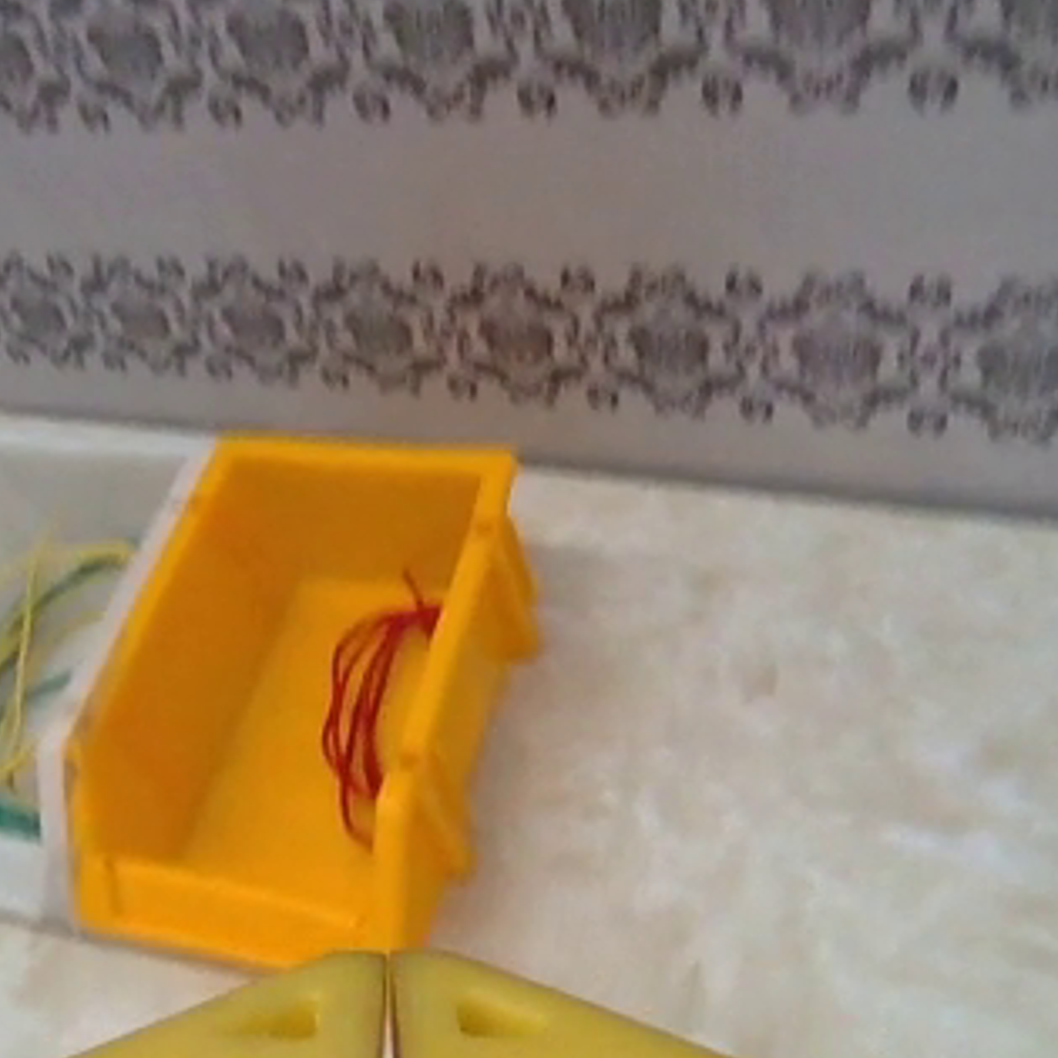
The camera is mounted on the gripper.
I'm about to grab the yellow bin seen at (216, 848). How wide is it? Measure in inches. about 5.0 inches
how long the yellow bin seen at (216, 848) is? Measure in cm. about 18.1 centimetres
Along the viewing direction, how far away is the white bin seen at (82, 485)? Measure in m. about 0.547 metres
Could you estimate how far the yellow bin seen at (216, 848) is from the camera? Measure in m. about 0.479 metres
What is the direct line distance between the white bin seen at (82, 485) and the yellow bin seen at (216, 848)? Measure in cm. about 16.2 centimetres
